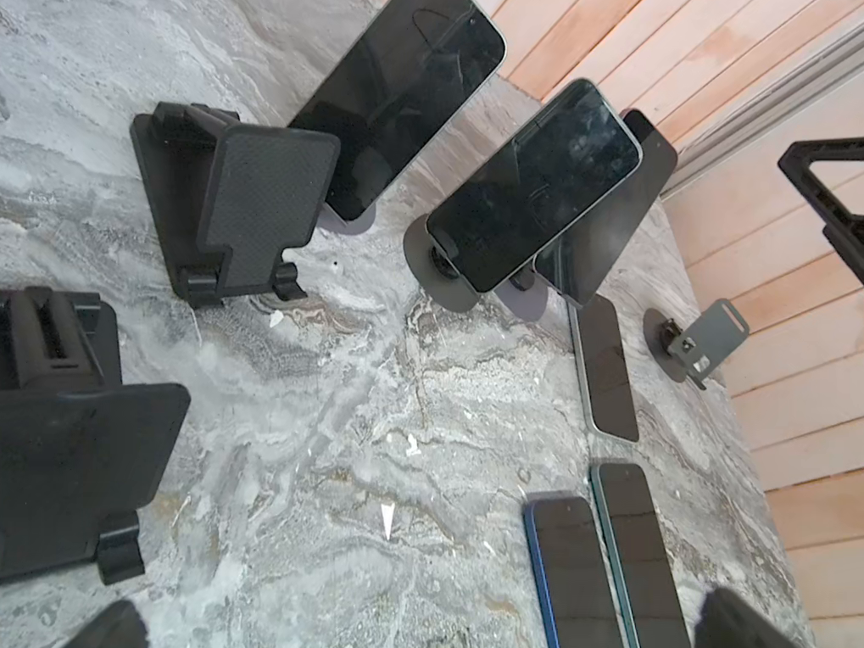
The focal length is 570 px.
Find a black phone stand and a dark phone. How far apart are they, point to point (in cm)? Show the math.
Black phone stand: pixel (54, 441), depth: about 18.4 cm
Dark phone: pixel (427, 53), depth: about 34.2 cm
Difference across the image: about 21.8 cm
Depth difference = 34.2 - 18.4 = 15.8 cm
Total distance = sqrt(difference across the image^2 + depth difference^2) = sqrt(21.8^2 + 15.8^2) = 26.9 cm
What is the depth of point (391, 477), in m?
0.358
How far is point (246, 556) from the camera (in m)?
0.286
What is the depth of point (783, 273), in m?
0.769
